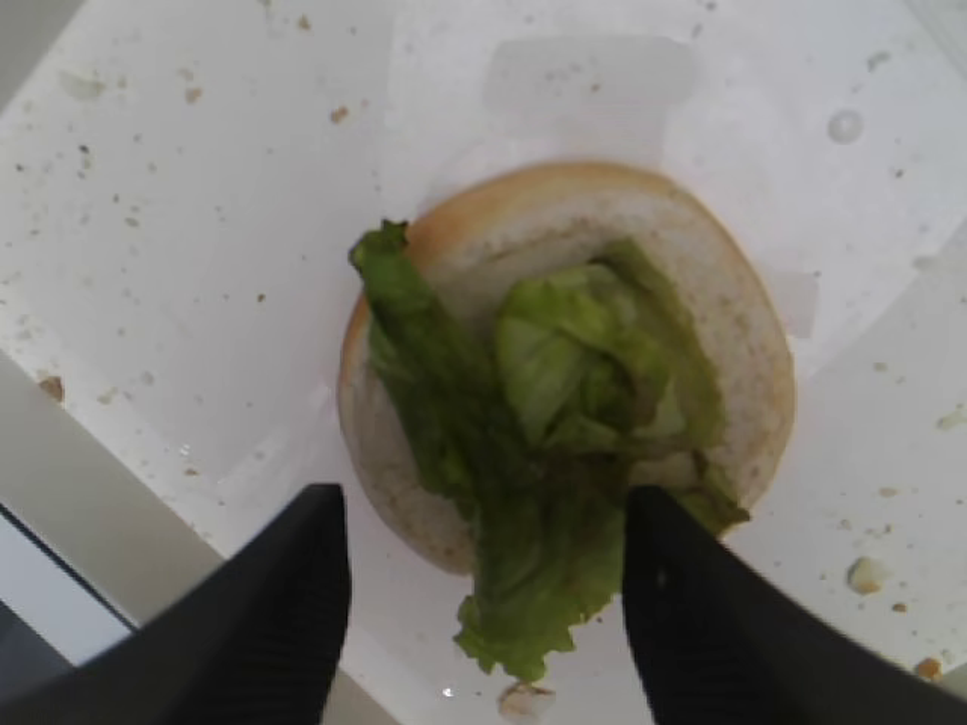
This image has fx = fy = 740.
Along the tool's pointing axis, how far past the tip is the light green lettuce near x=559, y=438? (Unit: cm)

1.5 centimeters

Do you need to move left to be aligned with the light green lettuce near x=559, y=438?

no

